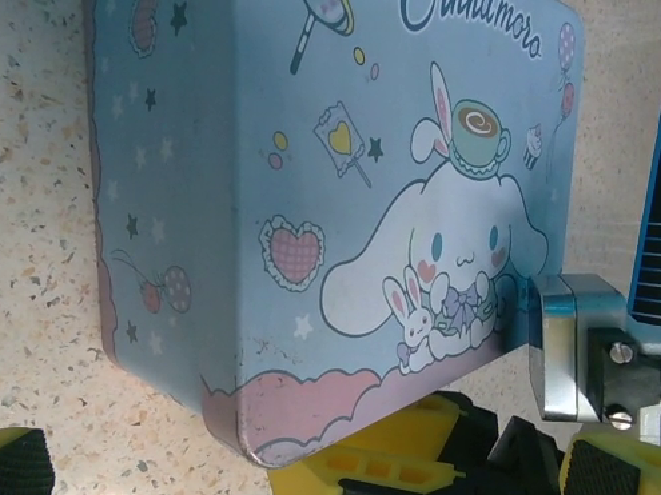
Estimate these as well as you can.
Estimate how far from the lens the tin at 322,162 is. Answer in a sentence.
The camera sees the tin at 322,162 at a depth of 4.6in.
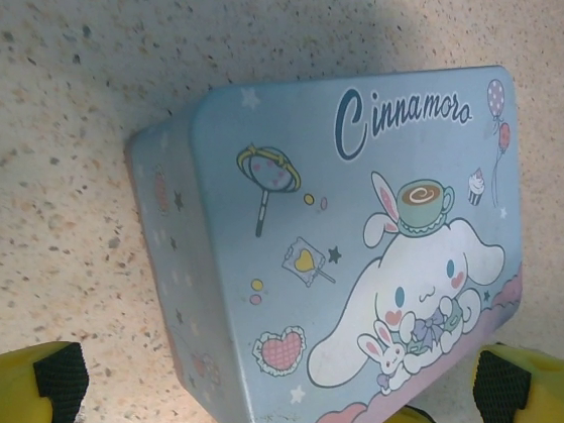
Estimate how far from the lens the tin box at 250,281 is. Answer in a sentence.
The camera sees the tin box at 250,281 at a depth of 4.5in.
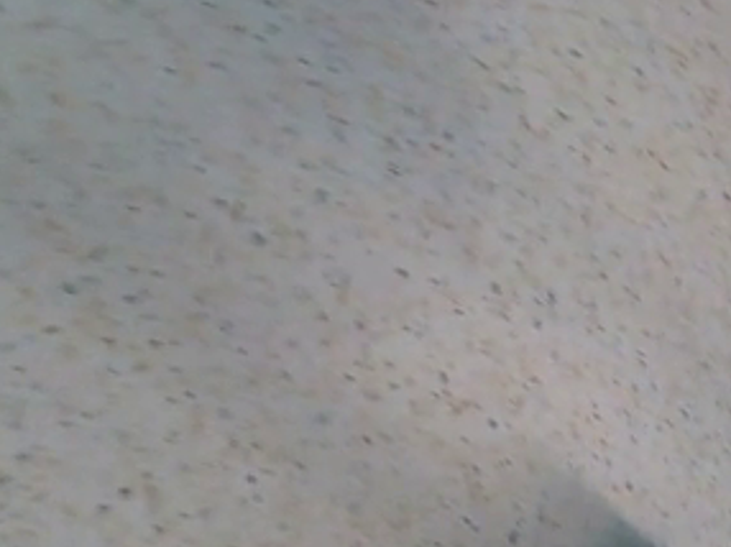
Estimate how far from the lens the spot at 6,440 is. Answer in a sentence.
The camera sees the spot at 6,440 at a depth of 9.2in.
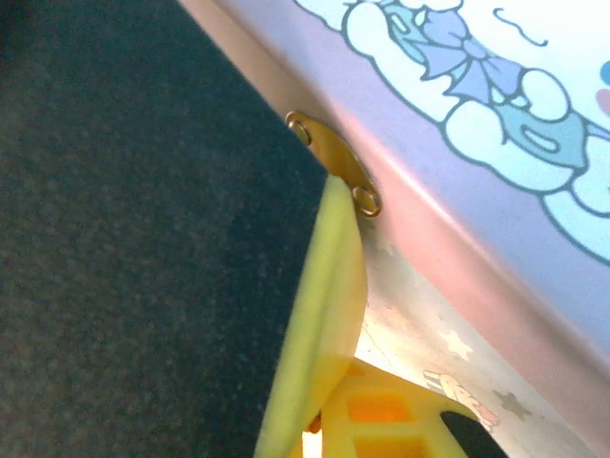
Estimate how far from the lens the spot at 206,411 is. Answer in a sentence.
The camera sees the spot at 206,411 at a depth of 1.5in.
